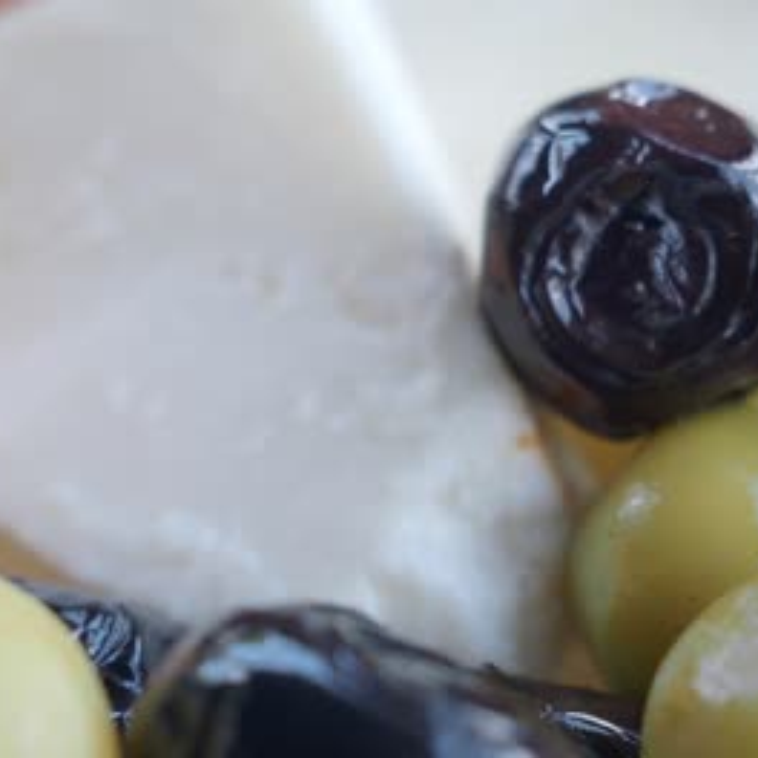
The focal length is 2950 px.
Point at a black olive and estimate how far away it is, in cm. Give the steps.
Pixel: (644, 256)
Edge pixels: (641, 432), (644, 81)
Size in pixels = √((644 - 641)² + (432 - 81)²) = 351 px
Physical size ≈ 1.8 cm
Depth = focal length · physical size / size in pixels = 2950 · 1.8 / 351 = 15.1 cm
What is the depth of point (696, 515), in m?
0.147
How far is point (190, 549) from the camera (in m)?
0.164
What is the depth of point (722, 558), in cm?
14.5
